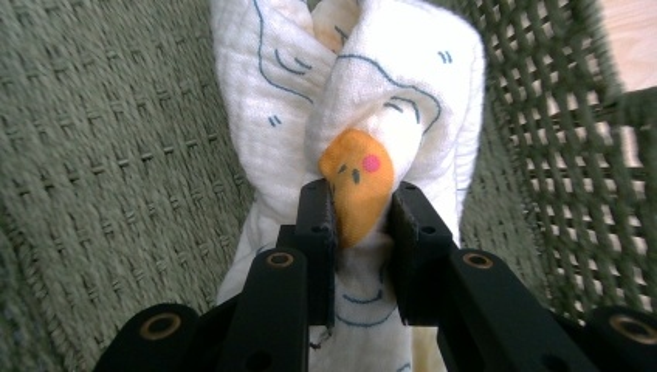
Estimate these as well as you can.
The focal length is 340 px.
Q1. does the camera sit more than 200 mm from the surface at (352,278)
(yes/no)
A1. no

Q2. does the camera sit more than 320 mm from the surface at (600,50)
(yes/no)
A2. no

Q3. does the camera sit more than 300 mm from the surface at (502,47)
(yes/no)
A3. no

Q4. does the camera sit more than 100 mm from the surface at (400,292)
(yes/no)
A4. no

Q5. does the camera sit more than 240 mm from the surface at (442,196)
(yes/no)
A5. no

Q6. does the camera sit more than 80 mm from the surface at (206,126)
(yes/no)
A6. yes

